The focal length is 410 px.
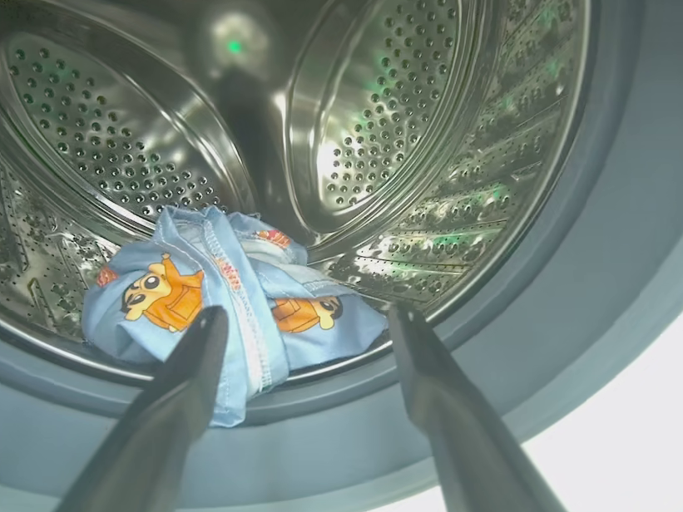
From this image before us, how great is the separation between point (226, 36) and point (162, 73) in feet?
0.24

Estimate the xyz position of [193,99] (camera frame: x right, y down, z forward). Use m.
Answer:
(-0.147, -0.156, 0.401)

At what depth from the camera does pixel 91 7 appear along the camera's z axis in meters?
0.35

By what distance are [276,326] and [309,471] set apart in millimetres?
75

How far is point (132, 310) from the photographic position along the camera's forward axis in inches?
8.03

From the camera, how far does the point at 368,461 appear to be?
0.20m

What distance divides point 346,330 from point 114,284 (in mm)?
129

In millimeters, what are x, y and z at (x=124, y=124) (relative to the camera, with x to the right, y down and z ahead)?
(-215, -131, 393)

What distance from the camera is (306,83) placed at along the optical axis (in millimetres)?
400

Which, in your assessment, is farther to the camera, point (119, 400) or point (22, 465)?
point (119, 400)

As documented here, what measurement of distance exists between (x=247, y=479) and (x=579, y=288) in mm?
178

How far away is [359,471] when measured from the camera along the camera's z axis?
0.19 metres

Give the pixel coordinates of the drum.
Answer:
(104, 135)

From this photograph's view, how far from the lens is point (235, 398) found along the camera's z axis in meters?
0.20

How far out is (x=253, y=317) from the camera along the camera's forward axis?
20.4 cm

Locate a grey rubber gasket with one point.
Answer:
(627,199)

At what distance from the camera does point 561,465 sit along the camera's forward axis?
0.597 ft

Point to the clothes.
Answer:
(220, 299)

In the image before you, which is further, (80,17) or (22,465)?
(80,17)

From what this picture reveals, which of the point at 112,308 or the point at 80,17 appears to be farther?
the point at 80,17
